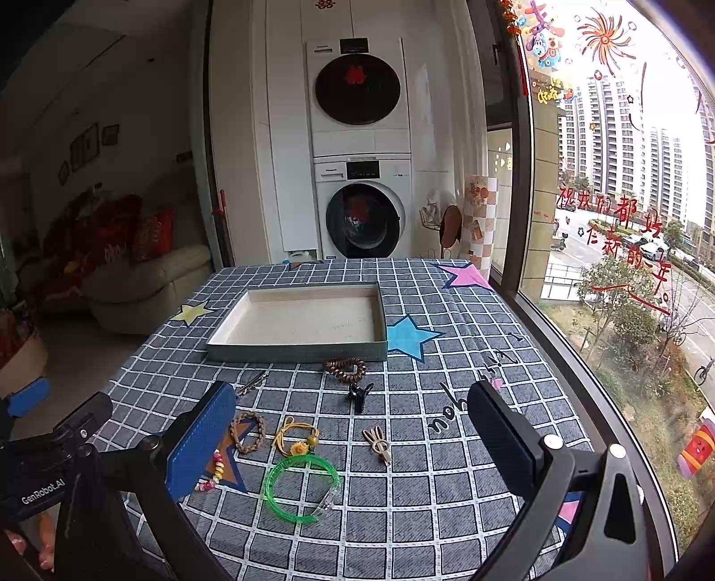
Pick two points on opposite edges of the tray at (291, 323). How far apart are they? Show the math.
Physical size ≈ 30.4 cm
Edge pixels: (218, 326), (385, 321)
Size in pixels = √((385 − 218)² + (326 − 321)²) = 167 px
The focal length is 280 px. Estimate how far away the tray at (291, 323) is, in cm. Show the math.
Distance from the camera = focal length × physical size / size in pixels = 280 × 30.4 / 167 = 51.0 cm
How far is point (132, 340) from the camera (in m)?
1.385
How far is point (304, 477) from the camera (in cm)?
24.3
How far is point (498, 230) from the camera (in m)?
1.308
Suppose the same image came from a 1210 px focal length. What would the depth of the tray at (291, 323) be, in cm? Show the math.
Distance from the camera = focal length × physical size / size in pixels = 1210 × 30.4 / 167 = 220.3 cm
